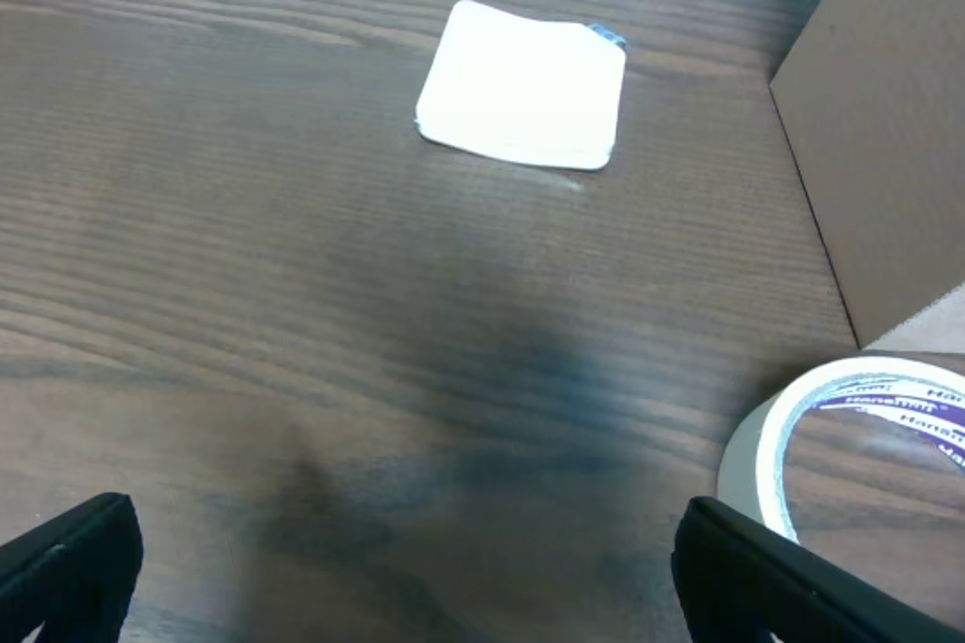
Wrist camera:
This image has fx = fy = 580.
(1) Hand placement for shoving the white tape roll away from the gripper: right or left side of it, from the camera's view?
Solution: left
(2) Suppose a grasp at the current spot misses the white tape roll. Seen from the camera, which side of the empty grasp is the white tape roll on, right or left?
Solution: right
